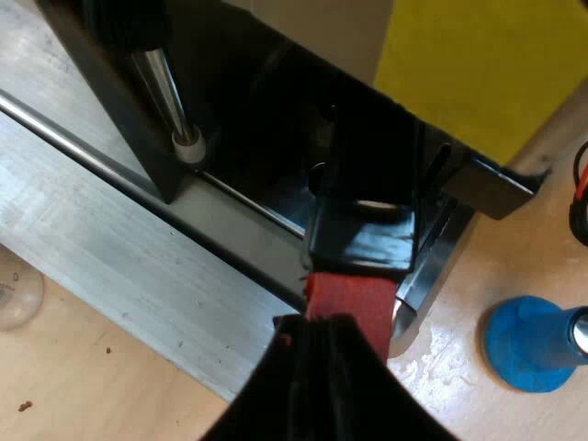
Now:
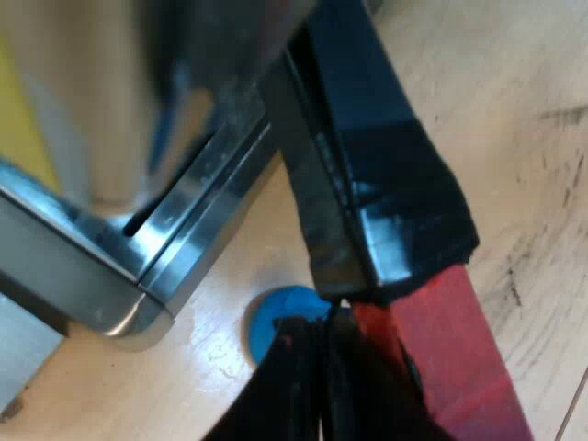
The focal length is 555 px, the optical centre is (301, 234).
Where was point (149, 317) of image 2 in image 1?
[404, 325]
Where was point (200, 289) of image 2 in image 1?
[434, 305]
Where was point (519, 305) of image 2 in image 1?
out of view
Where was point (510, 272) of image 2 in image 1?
out of view
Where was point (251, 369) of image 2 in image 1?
[490, 378]
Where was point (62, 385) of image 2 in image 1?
hidden
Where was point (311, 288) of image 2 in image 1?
[541, 297]
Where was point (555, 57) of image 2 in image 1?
out of view
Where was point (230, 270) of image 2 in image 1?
[458, 286]
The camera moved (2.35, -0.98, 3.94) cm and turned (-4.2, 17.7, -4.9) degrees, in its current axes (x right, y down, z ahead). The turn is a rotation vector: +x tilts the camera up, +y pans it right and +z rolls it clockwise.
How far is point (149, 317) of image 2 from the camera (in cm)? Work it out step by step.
Same point in image 1: (404, 325)
Lens distortion: small
Corrected for the turn = (404, 325) rotated by (4.2, -17.7, 4.9) degrees = (225, 284)
Parallax in x = 225 - 149 = 76 px
Pixels from centre = 225 - 301 = -76 px
Depth = (focal length × move right - pixels from centre × move ahead) / parallax = (555 × 2.35 - (-76) × 3.94) / 76 = (1304.25 - (-299.44)) / 76 = 1603.69 / 76 = 21.1 cm
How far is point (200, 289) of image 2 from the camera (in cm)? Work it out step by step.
Same point in image 1: (434, 305)
Lens distortion: small
Corrected for the turn = (434, 305) rotated by (4.2, -17.7, 4.9) degrees = (255, 266)
Parallax in x = 255 - 200 = 55 px
Pixels from centre = 255 - 301 = -46 px
Depth = (focal length × move right - pixels from centre × move ahead) / parallax = (555 × 2.35 - (-46) × 3.94) / 55 = (1304.25 - (-181.24)) / 55 = 1485.49 / 55 = 27.0 cm
